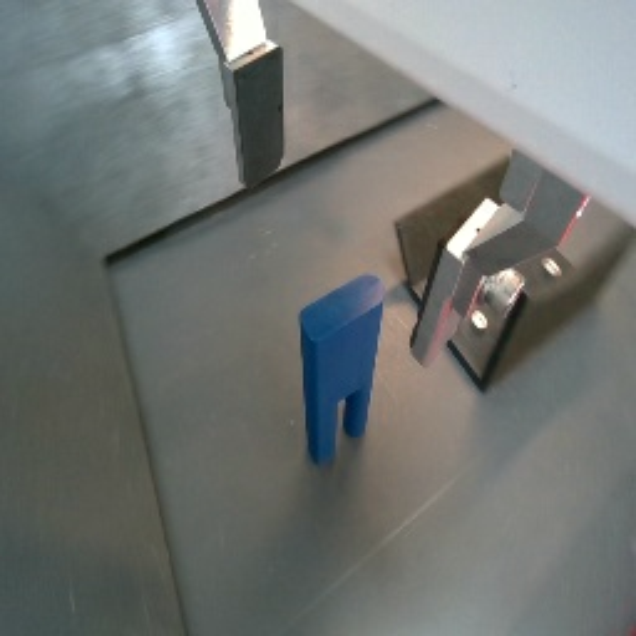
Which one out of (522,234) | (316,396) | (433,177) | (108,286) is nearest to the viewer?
(522,234)

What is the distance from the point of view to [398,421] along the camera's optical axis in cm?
25.3

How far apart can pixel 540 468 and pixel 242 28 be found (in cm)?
24.1

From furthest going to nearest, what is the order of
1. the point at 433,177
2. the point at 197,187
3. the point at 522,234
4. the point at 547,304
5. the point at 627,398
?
the point at 433,177 > the point at 197,187 > the point at 627,398 > the point at 547,304 > the point at 522,234

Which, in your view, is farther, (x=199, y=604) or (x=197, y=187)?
(x=197, y=187)

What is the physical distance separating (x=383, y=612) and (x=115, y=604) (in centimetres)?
13.2

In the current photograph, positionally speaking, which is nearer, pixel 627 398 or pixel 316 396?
pixel 316 396

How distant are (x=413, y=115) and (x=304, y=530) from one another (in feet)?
1.125

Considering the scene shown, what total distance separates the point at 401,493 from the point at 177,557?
0.132 meters

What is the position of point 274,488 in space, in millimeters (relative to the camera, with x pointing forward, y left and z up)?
(235, 22, -76)

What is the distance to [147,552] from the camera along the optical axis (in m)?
0.203

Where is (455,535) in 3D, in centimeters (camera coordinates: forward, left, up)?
(21.9, -8.2, -9.2)

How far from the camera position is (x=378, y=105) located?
0.395 metres

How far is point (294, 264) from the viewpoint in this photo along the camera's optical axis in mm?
321

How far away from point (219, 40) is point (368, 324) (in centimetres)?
10.3

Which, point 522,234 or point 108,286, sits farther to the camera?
point 108,286

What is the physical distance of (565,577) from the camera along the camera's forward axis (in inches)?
8.17

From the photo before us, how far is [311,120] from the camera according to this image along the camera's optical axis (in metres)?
0.372

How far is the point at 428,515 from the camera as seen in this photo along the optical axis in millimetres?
225

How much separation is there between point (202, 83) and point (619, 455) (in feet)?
1.224

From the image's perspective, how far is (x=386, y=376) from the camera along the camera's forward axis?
0.269 m

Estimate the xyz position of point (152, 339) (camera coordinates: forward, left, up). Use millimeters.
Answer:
(290, 118, -10)

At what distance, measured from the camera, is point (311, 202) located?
1.171 ft
